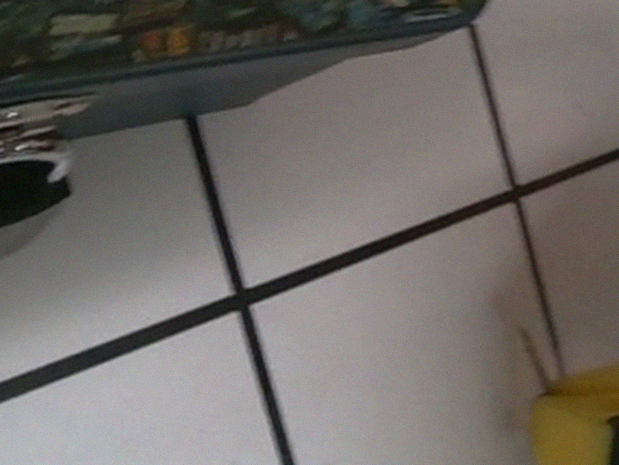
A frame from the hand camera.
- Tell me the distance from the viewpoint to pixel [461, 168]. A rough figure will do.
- 248 millimeters
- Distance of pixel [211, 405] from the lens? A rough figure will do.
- 198 millimeters
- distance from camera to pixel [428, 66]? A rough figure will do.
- 244 millimeters
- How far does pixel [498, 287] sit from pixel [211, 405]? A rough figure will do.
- 98 millimeters
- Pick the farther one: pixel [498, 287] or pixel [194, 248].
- pixel [498, 287]
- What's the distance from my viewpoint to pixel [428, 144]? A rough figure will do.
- 241 millimeters
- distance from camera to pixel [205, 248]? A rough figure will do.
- 199 millimeters
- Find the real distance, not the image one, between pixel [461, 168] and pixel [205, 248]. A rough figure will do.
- 86 millimeters
